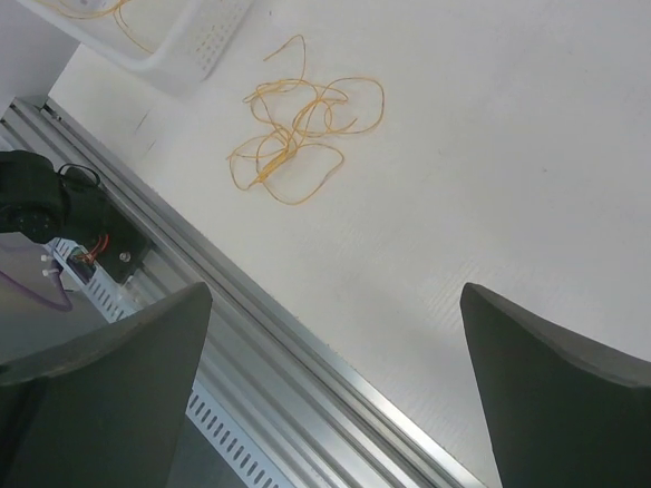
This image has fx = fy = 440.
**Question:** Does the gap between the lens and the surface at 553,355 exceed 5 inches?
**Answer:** no

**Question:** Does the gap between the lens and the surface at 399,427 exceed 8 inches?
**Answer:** yes

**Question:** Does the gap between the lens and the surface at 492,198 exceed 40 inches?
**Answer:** no

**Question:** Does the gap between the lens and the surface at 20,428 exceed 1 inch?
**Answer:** yes

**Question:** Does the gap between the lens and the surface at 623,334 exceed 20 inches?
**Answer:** no

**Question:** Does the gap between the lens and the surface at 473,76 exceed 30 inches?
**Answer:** no

